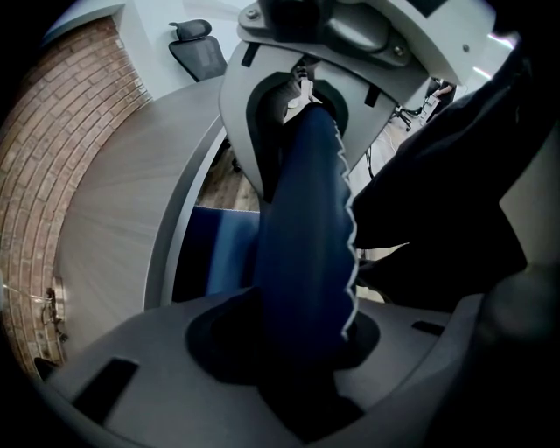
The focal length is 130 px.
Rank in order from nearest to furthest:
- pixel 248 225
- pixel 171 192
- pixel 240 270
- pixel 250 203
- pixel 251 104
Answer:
pixel 251 104, pixel 171 192, pixel 240 270, pixel 248 225, pixel 250 203

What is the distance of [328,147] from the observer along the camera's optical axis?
59 millimetres

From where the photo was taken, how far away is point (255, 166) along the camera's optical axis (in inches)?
3.44

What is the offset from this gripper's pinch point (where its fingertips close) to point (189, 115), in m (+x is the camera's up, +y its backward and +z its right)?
(0.278, -0.086, -0.199)

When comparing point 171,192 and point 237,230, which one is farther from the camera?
point 237,230

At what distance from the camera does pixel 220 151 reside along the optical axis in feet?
3.65

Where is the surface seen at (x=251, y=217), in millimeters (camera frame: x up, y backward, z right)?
(18, -471, -108)

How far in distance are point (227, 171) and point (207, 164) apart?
0.97 m

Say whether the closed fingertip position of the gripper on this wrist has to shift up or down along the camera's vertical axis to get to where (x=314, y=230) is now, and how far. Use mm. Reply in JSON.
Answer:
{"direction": "up", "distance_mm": 49}

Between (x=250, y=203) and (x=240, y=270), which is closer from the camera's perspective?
(x=240, y=270)

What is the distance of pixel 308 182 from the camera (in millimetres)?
61

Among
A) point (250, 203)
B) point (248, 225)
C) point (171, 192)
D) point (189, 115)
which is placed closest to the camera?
point (171, 192)

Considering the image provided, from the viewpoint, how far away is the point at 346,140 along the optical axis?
0.07m

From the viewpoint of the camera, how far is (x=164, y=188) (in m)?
0.12

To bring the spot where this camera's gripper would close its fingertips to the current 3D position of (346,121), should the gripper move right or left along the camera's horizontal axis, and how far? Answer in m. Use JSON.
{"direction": "right", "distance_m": 0.032}

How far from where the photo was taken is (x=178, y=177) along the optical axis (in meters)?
0.13

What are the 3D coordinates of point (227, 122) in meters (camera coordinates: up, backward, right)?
(0.063, -0.068, -0.033)

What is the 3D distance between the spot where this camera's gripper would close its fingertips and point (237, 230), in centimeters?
37.2

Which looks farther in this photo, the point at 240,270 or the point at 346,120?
the point at 240,270

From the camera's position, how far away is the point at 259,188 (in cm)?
10.2

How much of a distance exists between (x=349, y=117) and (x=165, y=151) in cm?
24.4

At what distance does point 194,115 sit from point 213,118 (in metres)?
0.07

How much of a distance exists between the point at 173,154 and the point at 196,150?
0.131 ft

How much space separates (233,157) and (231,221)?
930 millimetres

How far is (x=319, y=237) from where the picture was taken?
65mm

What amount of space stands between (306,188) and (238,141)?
57 mm

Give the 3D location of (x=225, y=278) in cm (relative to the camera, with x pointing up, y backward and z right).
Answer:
(-17.8, -38.0, -17.6)
